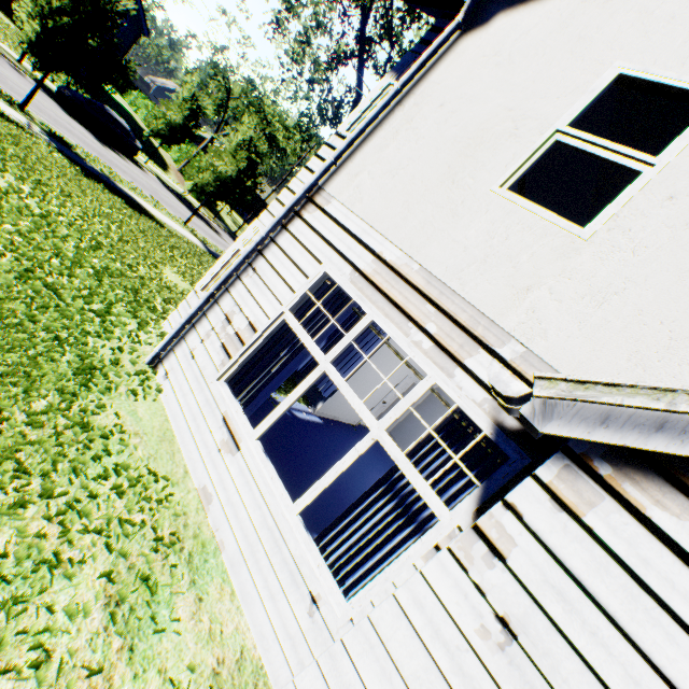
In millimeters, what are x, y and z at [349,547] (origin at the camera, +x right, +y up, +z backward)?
(46, -1925, -3268)

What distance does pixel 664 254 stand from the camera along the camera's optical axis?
2.61 meters

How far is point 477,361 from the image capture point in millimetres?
2975

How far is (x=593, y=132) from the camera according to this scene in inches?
238

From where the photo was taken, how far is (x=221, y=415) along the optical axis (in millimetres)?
4094

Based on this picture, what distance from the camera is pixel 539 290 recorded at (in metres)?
2.93

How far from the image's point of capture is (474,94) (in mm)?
3873

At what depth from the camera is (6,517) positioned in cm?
232

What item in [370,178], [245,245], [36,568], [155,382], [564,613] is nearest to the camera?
[564,613]

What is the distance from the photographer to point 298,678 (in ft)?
7.48

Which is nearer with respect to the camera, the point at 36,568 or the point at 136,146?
the point at 36,568

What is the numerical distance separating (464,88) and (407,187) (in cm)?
135

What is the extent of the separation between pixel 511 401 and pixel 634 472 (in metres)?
0.69

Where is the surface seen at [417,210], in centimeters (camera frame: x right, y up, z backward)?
(79, 145, -374)

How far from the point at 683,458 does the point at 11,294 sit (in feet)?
20.0

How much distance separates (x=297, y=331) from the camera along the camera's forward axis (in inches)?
158

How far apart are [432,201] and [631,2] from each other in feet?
8.58

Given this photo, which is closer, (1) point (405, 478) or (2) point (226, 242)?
(1) point (405, 478)

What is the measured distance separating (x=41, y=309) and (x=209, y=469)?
2.71m

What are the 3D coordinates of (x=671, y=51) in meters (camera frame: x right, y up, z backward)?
(2.89, 2.59, -3.05)

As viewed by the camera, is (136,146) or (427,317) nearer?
(427,317)

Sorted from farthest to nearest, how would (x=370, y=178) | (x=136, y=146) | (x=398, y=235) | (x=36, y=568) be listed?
(x=136, y=146) > (x=370, y=178) > (x=398, y=235) > (x=36, y=568)

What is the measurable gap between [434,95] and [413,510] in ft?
15.2
